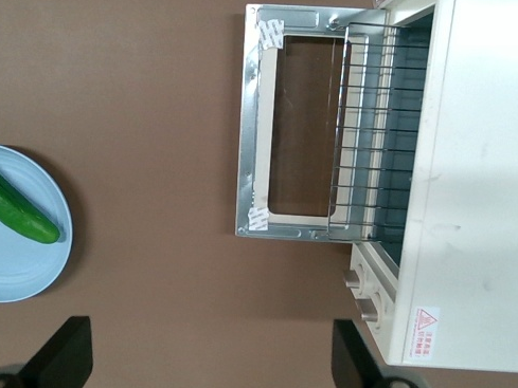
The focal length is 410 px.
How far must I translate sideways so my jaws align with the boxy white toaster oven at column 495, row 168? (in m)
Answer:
0.218 meters to the right.
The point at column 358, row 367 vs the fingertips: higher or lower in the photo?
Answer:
Lower.
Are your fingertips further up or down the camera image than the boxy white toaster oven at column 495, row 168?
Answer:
Down.
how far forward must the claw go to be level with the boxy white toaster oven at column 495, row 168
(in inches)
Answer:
About 7.6 inches.
